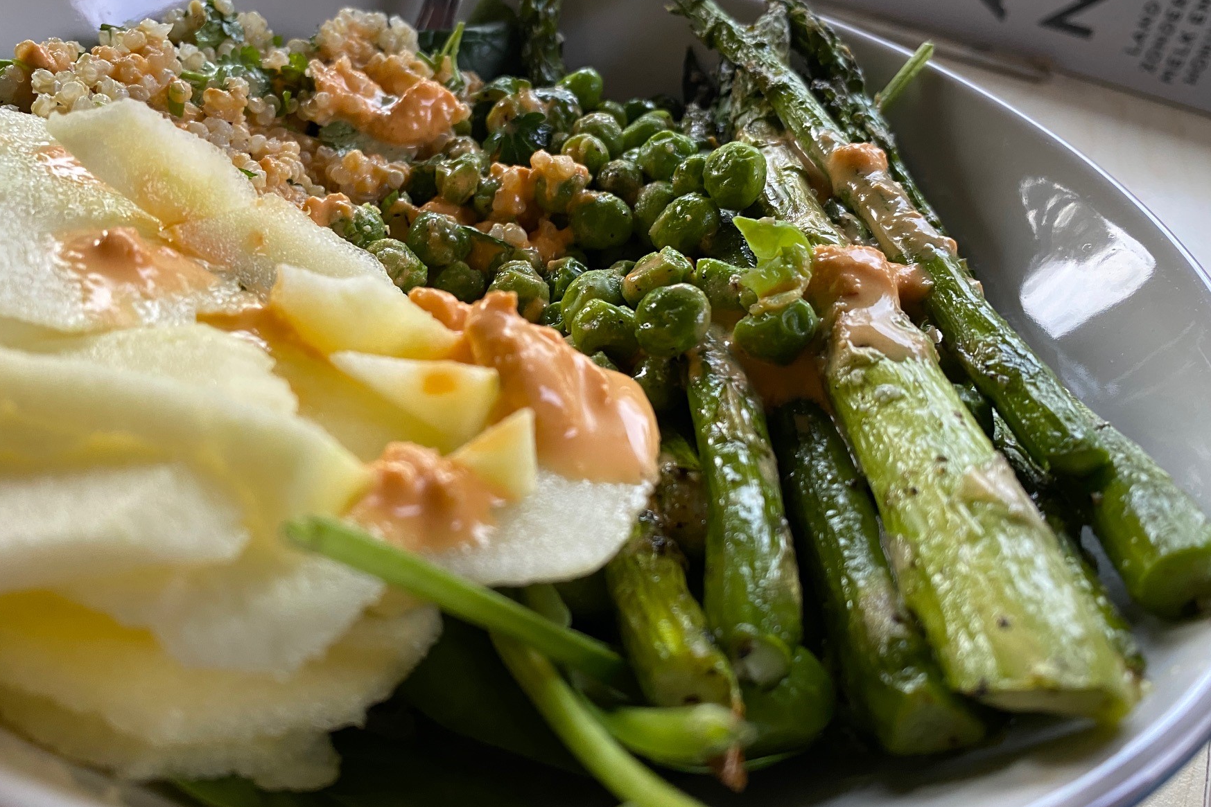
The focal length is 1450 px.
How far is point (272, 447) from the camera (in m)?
0.149
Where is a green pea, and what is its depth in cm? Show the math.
Location: (778, 332)
Endpoints: (736, 343), (817, 320)
Size in pixels = √((817 - 736)² + (343 - 320)²) = 84 px
Real size ≈ 1.2 cm
Depth = focal length · real size / size in pixels = 1450 · 1.2 / 84 = 20.7 cm
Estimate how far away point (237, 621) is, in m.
0.146
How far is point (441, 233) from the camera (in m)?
0.239
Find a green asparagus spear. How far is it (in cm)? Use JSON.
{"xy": [889, 224], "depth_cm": 22.7}
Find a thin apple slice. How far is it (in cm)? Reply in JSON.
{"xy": [176, 688], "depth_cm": 14.9}
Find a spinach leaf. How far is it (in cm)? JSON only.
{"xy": [434, 801], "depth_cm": 16.4}
